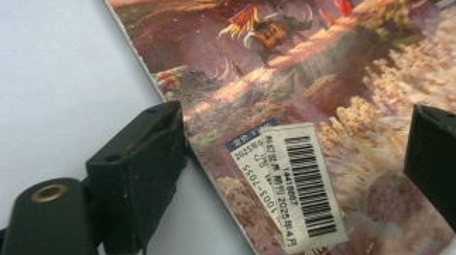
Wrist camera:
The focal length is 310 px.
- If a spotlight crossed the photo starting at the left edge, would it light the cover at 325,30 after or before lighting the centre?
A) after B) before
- A
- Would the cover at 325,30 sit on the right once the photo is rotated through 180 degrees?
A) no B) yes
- A
